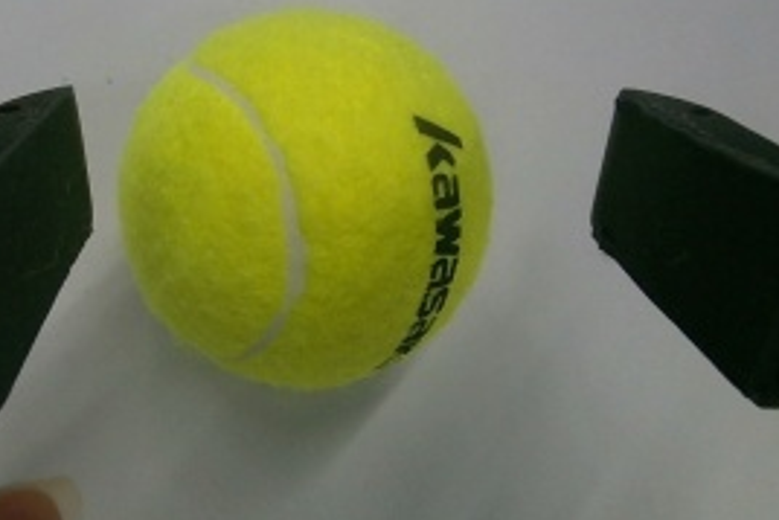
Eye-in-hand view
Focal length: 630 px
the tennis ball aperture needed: 5.9 cm
